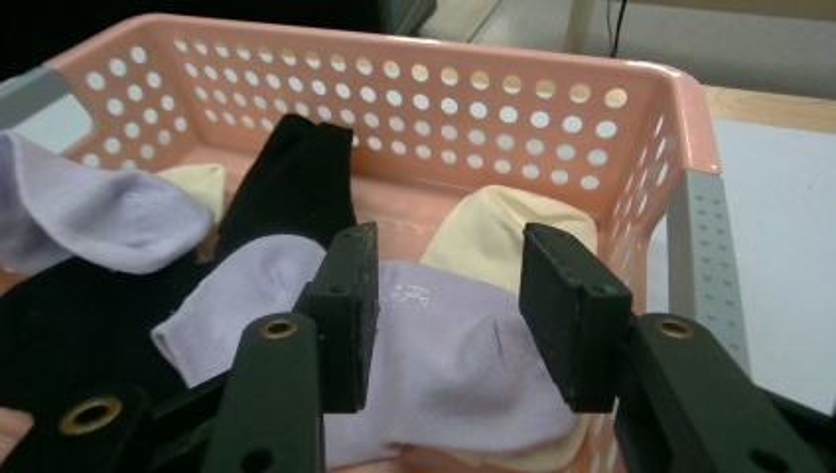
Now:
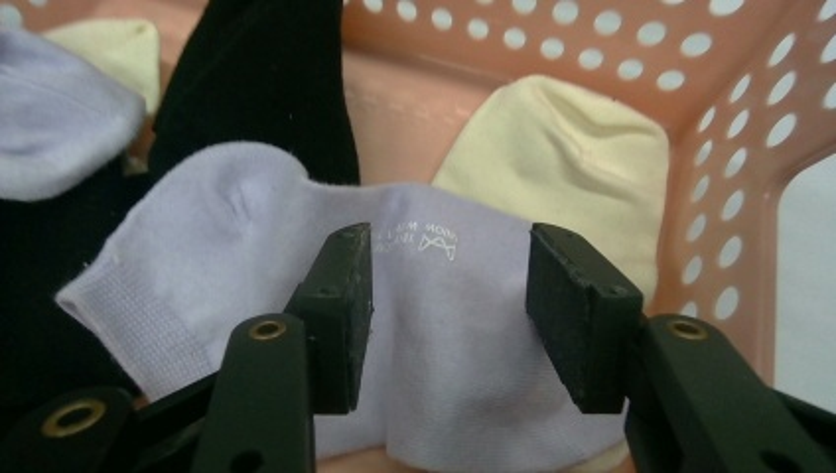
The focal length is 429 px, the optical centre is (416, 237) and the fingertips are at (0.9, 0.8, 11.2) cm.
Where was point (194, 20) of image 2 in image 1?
[251, 161]
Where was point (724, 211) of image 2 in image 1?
[623, 265]
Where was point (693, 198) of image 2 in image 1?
[611, 261]
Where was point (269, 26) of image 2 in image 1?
[302, 160]
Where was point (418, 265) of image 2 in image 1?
[401, 310]
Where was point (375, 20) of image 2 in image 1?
[377, 156]
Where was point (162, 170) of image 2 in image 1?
[224, 255]
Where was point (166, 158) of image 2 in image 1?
[228, 248]
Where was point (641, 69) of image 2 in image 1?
[567, 176]
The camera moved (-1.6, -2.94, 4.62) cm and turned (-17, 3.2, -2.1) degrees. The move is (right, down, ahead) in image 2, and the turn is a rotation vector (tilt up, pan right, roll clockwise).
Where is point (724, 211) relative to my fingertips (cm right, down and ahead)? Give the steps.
Same point in image 1: (623, 265)
Lens distortion: small
Without the rotation = (623, 265) rotated by (17, -3.2, 2.1) degrees = (599, 144)
Parallax in x = 599 - 724 = -125 px
Pixels from centre = 599 - 416 = 183 px
Depth = (focal length · move right - pixels from centre · move ahead) / parallax = (429 · (-1.6) - 183 · 4.62) / (-125) = (-686.4 - 845.46) / (-125) = -1531.86 / (-125) = 12.3 cm
Right of the camera = (x - centre x) · depth / focal length = (724 - 416) · 12.3 / 429 = 8.8 cm
Down from the camera = (y - centre y) · depth / focal length = (211 - 237) · 12.3 / 429 = -0.7 cm
Offset = (right, down, depth) - fingertips = (8.8, -0.7, 12.3) - (0.9, 0.8, 11.2) = (7.9, -1.5, 1.1) cm
Would closing now pinch that exact spot? no
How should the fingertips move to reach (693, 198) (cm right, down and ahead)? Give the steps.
Same point in image 1: (611, 261)
Lens distortion: small
Without the rotation = (611, 261) rotated by (17, -3.2, 2.1) degrees = (588, 139)
Parallax in x = 588 - 693 = -105 px
Pixels from centre = 588 - 416 = 172 px
Depth = (focal length · move right - pixels from centre · move ahead) / parallax = (429 · (-1.6) - 172 · 4.62) / (-105) = (-686.4 - 794.64) / (-105) = -1481.04 / (-105) = 14.1 cm
Right of the camera = (x - centre x) · depth / focal length = (693 - 416) · 14.1 / 429 = 9.1 cm
Down from the camera = (y - centre y) · depth / focal length = (198 - 237) · 14.1 / 429 = -1.3 cm
Offset = (right, down, depth) - fingertips = (9.1, -1.3, 14.1) - (0.9, 0.8, 11.2) = (8.2, -2.1, 2.9) cm
Would closing now pinch that exact spot? no
